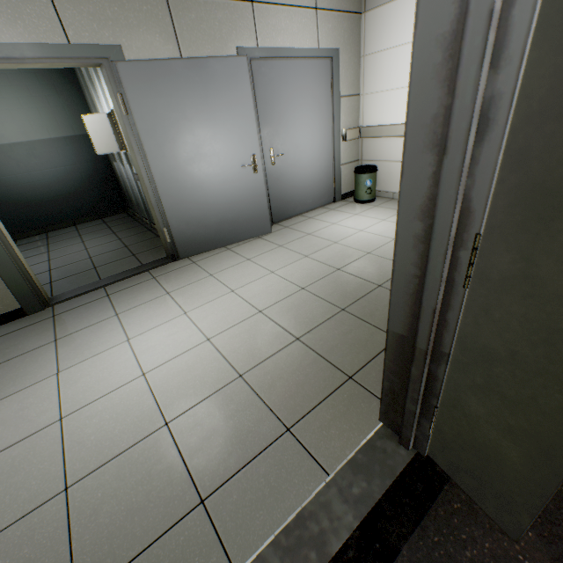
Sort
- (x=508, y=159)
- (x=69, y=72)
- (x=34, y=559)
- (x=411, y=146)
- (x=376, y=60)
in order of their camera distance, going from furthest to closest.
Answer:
(x=69, y=72) > (x=376, y=60) > (x=34, y=559) > (x=411, y=146) > (x=508, y=159)

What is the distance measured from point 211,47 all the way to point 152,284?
270cm

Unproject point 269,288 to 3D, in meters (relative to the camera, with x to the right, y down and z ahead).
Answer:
(-0.12, 0.07, 2.79)

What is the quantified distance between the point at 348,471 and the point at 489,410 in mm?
690

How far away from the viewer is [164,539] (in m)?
1.16

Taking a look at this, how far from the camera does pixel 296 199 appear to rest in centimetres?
452

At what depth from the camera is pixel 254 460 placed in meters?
1.39

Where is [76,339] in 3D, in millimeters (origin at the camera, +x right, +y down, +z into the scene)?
(-1777, 499, 2436)

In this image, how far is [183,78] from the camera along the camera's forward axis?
287 centimetres

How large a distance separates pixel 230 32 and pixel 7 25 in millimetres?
2000

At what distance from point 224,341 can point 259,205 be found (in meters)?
2.20

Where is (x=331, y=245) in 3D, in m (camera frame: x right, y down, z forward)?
(0.62, -0.44, 3.49)

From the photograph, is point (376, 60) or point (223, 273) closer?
point (223, 273)

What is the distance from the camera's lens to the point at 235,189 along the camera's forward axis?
356 cm

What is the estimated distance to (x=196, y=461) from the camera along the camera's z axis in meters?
1.42

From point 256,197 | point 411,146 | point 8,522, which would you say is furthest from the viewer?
point 256,197

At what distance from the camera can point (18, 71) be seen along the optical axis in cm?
475

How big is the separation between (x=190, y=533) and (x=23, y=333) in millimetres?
2533

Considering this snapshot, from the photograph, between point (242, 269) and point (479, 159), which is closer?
point (479, 159)

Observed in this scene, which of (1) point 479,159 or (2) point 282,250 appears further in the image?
(2) point 282,250

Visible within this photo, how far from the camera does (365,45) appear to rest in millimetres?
4254

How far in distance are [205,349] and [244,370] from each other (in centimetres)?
40

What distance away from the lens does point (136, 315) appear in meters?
2.65
